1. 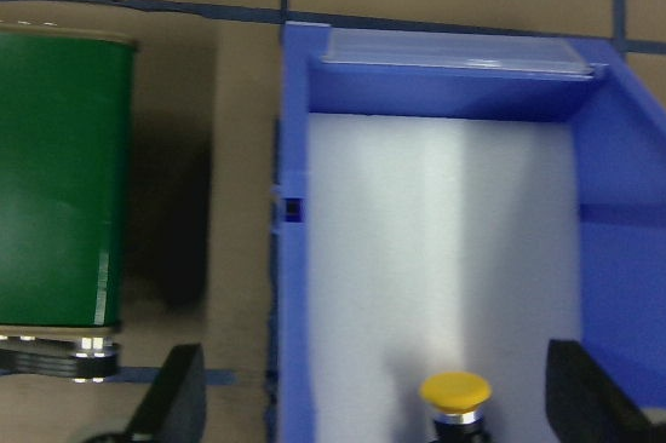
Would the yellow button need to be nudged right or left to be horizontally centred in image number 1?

Left

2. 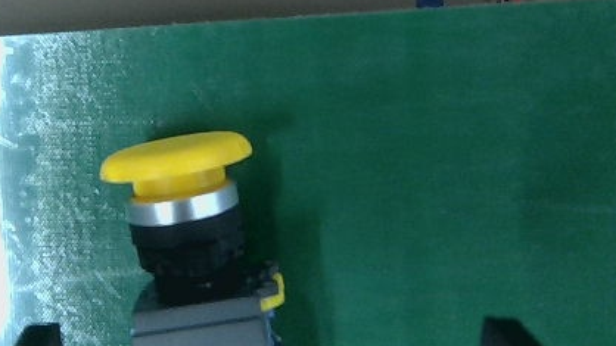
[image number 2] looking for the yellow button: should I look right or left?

Left

